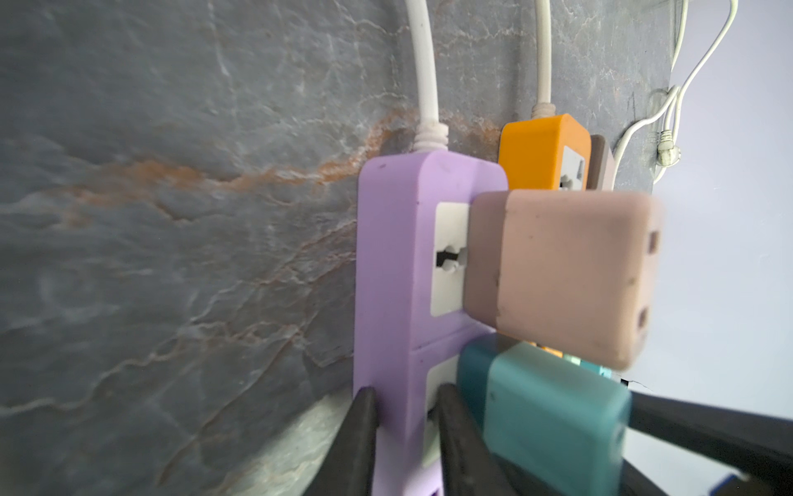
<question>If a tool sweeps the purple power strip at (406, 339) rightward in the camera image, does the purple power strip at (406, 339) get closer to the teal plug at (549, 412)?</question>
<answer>yes</answer>
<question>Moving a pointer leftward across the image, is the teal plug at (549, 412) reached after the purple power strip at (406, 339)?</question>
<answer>no</answer>
